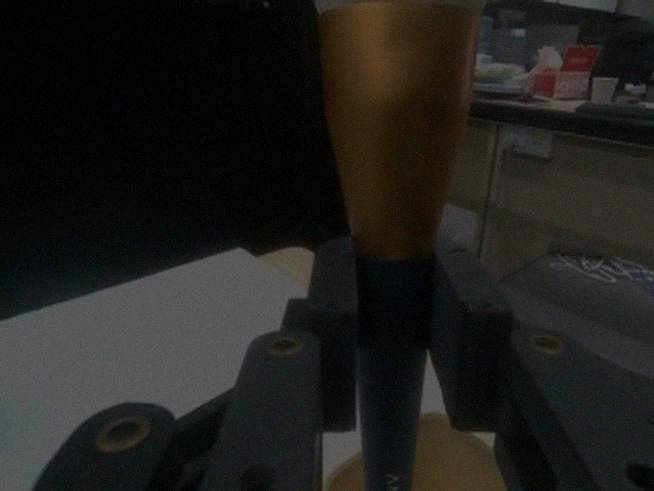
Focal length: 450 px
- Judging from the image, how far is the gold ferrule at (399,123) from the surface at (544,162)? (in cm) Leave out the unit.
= 158.1
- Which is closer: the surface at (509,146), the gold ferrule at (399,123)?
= gold ferrule at (399,123)
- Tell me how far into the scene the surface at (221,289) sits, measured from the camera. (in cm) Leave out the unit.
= 52.9
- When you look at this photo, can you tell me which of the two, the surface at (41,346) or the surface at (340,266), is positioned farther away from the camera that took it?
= surface at (41,346)
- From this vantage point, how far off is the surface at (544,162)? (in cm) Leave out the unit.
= 145.8
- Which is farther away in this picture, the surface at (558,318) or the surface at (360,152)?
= surface at (558,318)
